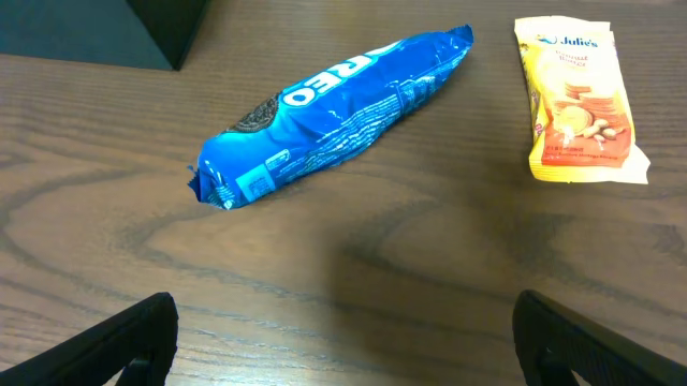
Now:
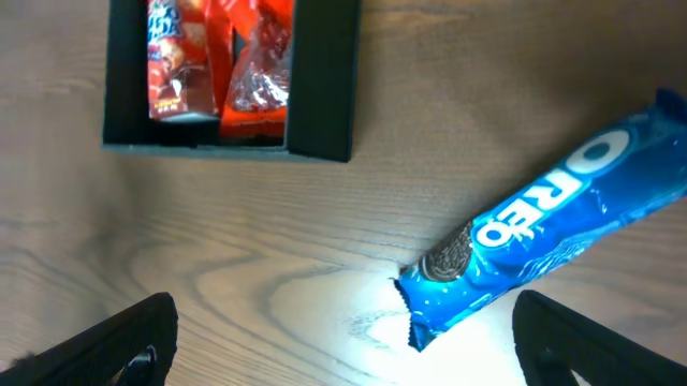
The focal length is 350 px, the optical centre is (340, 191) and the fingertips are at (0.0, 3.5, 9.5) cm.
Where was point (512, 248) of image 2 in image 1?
[313, 107]
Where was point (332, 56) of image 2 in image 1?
out of view
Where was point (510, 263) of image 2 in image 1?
[310, 127]
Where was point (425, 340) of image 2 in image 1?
[210, 193]
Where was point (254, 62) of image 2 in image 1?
out of view
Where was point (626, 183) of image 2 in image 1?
[403, 60]
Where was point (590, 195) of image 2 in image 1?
[377, 67]
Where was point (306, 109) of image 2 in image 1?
out of view
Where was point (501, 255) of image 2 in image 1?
[303, 114]
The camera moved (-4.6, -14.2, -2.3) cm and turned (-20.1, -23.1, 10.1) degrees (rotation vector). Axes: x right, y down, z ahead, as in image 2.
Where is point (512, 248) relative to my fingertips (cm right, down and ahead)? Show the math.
In image 1: (313, 107)
Lens distortion: small
With the camera's turn undone = (313, 107) rotated by (20.1, 23.1, -10.1) degrees = (436, -57)
Parallax in y = -57 − 248 = -305 px
Pixels from centre = -57 − 191 = -248 px
Depth = (focal length × move down − pixels from centre × move ahead) / parallax = (350 × (-14.2) − (-248) × (-2.3)) / (-305) = (-4970 − 570.4) / (-305) = -5540.4 / (-305) = 18.2 cm
Right of the camera = (x − centre x) × depth / focal length = (512 − 340) × 18.2 / 350 = 8.9 cm
Down from the camera = (y − centre y) × depth / focal length = (248 − 191) × 18.2 / 350 = 3.0 cm
Offset = (right, down, depth) − fingertips = (8.9, 3.0, 18.2) − (0.0, 3.5, 9.5) = (8.9, -0.5, 8.7) cm
Is that point where the fingertips would close? no
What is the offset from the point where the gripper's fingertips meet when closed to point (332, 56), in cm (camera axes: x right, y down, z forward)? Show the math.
In image 1: out of view, so can't triangulate
Depth by eye ≈ 23.9 cm
Right of the camera = (x − centre x) × depth / focal length = (332 − 340) × 23.9 / 350 = -0.5 cm
Down from the camera = (y − centre y) × depth / focal length = (56 − 191) × 23.9 / 350 = -9.2 cm
Offset = (right, down, depth) − fingertips = (-0.5, -9.2, 23.9) − (0.0, 3.5, 9.5) = (-0.5, -12.7, 14.4) cm
Is that point where the fingertips would close? no
